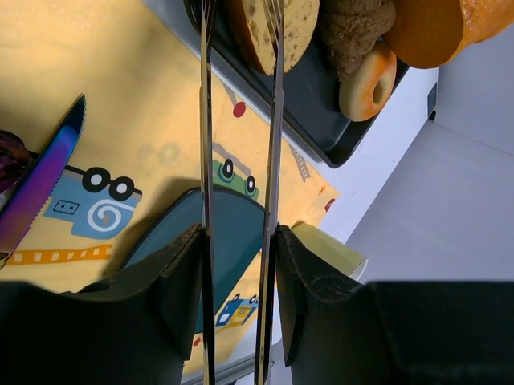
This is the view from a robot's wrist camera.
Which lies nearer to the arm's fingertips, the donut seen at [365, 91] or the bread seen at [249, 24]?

The bread is the closer one.

